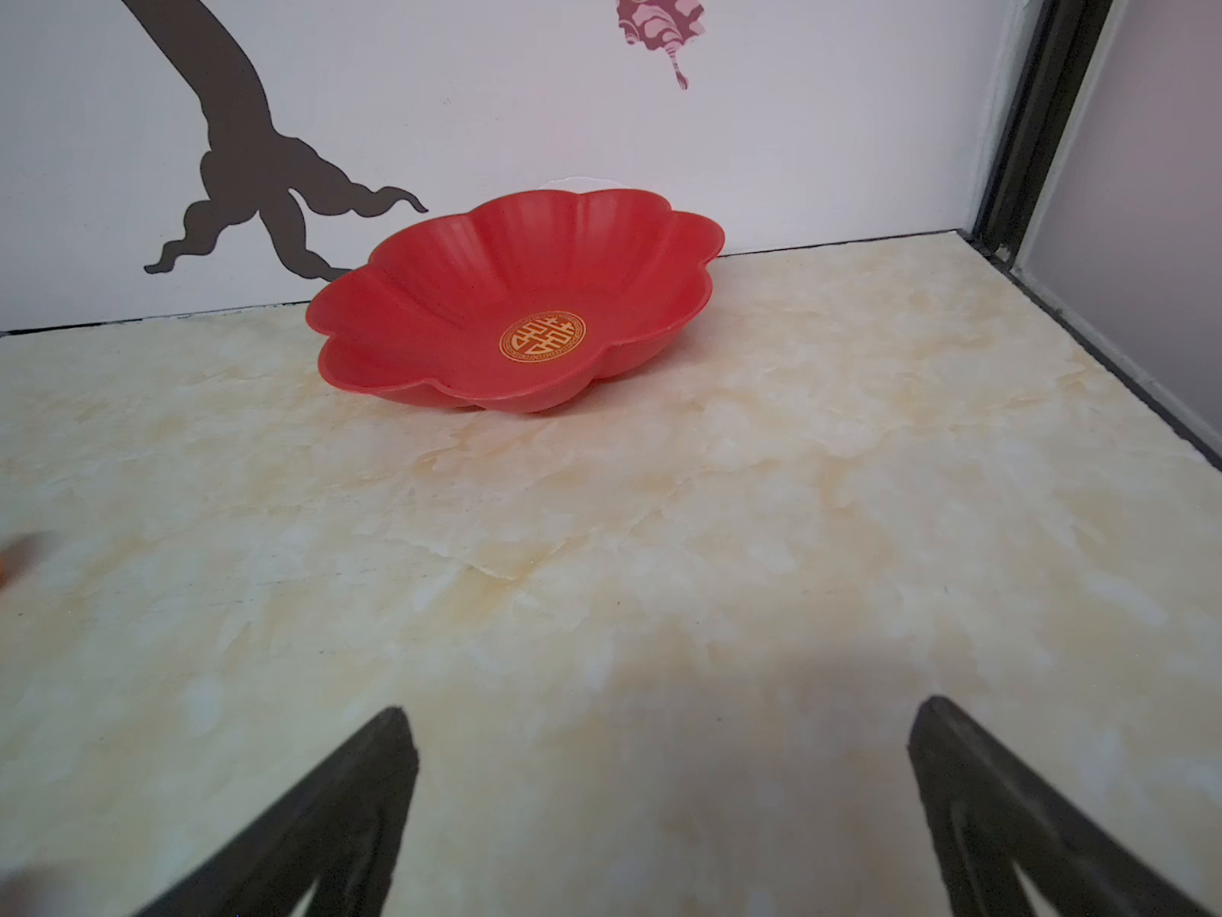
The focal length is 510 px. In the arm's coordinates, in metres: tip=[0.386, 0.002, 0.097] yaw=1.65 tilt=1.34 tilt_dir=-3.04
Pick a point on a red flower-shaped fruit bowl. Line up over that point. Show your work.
Red flower-shaped fruit bowl: at (523, 297)
Going straight down, the gripper lands at: (685, 863)
Error right in the picture ≈ -0.112 m
Error up in the picture ≈ 0.329 m
Picture right, in the arm's axes = (cos(yaw), sin(yaw)) = (cos(1.65), sin(1.65)) = (-0.079, 0.997)
Picture up, in the arm's axes = (-sin(yaw), cos(yaw)) = (-0.997, -0.079)
Move = error right * picture right + error up * picture up = -0.112 * (-0.079, 0.997) + 0.329 * (-0.997, -0.079) = (-0.319, -0.138) m
Goal = tip + move = (0.386, 0.002) + (-0.319, -0.138) = (0.067, -0.136) m
Length of the move = sqrt((-0.319)^2 + (-0.138)^2) = 0.348 m
Already lined up (within 0.02 m)? 0.348 >= 0.02, so no
